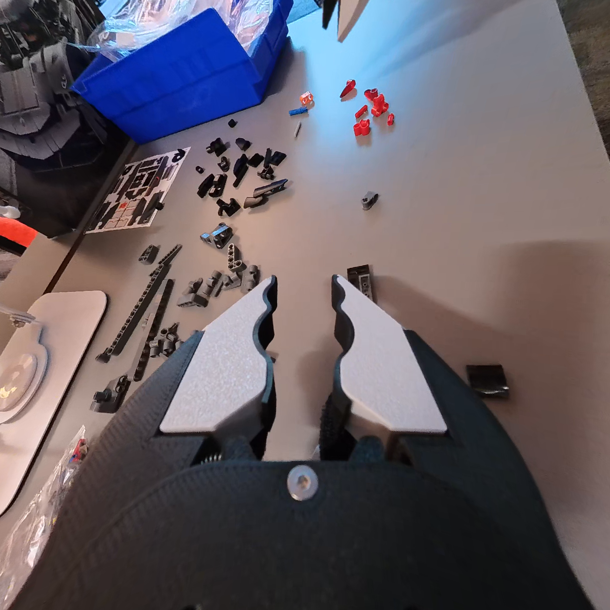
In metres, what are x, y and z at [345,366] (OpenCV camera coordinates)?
(0.012, 0.019, 0.079)

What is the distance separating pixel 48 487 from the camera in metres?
0.21

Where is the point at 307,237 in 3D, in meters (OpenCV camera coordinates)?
(0.002, -0.060, 0.228)

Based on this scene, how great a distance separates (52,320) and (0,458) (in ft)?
0.49

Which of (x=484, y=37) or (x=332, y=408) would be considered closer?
(x=332, y=408)

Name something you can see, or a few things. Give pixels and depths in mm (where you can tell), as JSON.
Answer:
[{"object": "blue bin", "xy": [186, 82], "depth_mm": 345}, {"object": "grey table", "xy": [461, 197], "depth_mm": 188}, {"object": "black plate", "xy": [360, 281]}, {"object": "sticker sheet", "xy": [137, 191], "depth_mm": 392}]

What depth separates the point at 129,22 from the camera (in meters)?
0.39

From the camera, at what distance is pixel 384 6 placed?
13.61 inches

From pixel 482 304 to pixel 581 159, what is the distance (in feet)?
0.40

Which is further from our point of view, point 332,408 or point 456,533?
point 332,408

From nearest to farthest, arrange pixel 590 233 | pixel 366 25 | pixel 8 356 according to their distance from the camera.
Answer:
pixel 590 233 < pixel 8 356 < pixel 366 25

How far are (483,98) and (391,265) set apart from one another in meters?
0.17

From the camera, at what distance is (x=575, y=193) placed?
160 mm

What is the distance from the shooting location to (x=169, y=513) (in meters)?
0.04

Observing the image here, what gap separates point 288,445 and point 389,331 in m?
0.11

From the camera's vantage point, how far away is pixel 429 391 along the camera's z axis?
71 millimetres

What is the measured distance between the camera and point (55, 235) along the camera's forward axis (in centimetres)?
43.2

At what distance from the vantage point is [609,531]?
0.337ft
